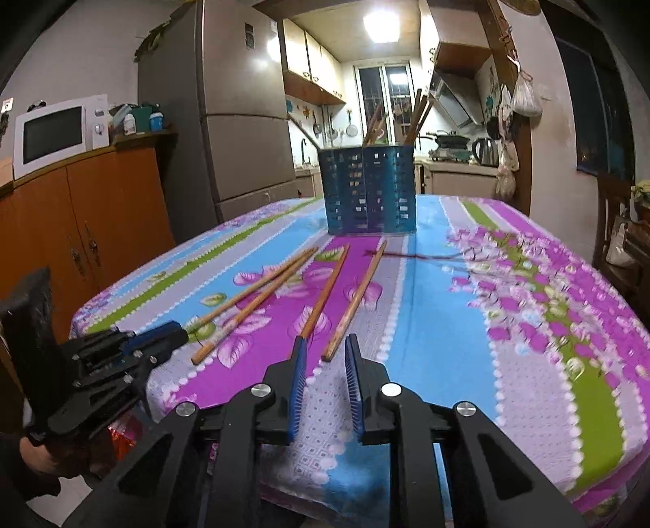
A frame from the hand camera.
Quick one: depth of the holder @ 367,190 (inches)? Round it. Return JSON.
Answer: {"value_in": 14}
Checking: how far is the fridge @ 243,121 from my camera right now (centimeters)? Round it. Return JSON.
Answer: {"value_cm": 87}
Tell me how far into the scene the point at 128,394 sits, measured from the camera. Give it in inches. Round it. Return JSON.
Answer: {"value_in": 5}
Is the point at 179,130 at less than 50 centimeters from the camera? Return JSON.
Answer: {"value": false}
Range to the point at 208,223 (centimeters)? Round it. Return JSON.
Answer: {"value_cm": 94}
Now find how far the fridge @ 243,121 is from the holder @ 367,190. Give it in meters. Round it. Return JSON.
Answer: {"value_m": 0.84}
